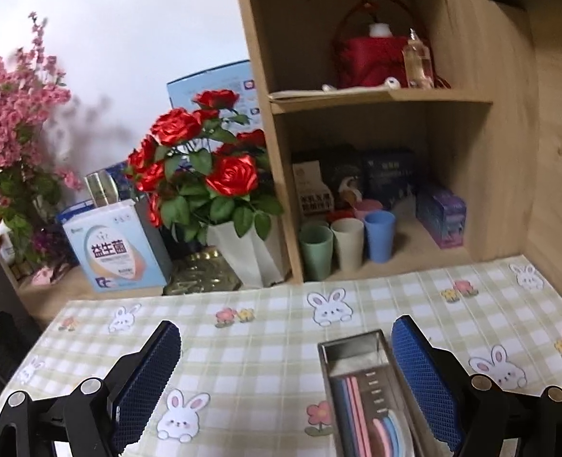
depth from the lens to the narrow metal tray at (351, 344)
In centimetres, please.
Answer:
About 39.6 cm.
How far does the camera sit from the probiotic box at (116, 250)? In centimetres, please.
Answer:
About 69.4 cm.
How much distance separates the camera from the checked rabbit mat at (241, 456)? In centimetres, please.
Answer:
About 28.7 cm.
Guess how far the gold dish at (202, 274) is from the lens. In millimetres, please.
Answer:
About 753 mm.
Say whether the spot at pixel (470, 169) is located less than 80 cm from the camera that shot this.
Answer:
Yep.
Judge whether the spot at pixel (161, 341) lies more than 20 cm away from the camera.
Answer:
Nope.
